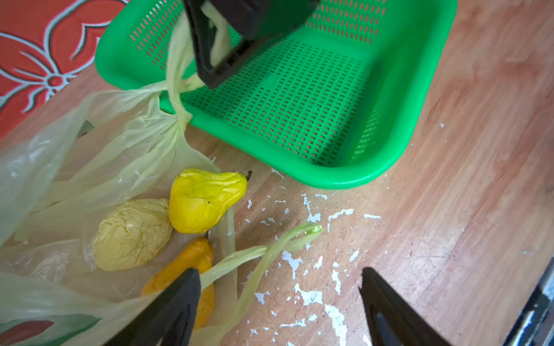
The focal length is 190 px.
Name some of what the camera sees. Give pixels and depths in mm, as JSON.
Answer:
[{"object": "bright yellow pear", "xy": [206, 200], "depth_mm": 206}]

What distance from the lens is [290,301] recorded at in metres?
0.214

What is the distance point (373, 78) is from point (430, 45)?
0.108m

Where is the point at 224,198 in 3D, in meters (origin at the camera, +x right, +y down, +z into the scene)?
(-0.063, 0.033, 0.219)

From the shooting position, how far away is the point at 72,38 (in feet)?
1.209

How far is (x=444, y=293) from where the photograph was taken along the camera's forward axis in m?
0.196

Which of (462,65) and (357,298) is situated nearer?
(357,298)

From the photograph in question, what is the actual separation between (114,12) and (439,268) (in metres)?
0.662

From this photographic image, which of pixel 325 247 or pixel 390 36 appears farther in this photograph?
pixel 390 36

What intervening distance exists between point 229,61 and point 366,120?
0.189 metres

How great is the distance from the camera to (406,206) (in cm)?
22.4

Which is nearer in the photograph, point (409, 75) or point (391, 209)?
point (409, 75)

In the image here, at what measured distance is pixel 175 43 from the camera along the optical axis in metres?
0.124

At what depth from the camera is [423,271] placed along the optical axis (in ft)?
0.668

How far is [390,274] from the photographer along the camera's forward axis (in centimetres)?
20.7

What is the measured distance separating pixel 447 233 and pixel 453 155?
8.8 cm

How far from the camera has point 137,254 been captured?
0.210 m

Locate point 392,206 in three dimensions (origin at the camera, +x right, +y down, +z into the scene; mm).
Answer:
(131, 43, 226)
